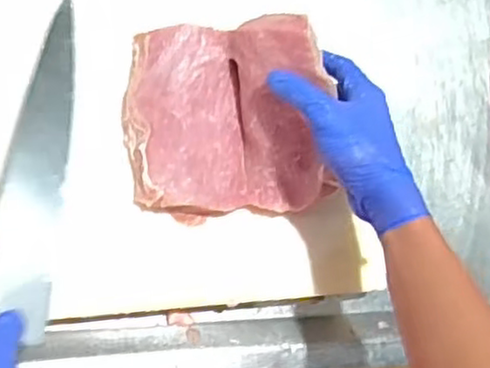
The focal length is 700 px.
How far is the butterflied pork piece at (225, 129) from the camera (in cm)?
55.9
